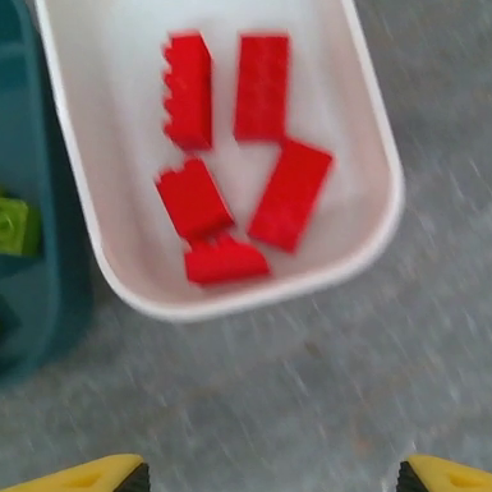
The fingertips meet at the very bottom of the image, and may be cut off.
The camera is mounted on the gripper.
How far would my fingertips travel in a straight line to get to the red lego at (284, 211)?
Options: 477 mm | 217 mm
217 mm
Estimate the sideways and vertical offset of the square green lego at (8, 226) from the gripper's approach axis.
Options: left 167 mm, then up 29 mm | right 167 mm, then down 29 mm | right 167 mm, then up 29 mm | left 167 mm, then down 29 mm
left 167 mm, then down 29 mm
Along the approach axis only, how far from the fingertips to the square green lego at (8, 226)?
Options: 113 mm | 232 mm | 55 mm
232 mm
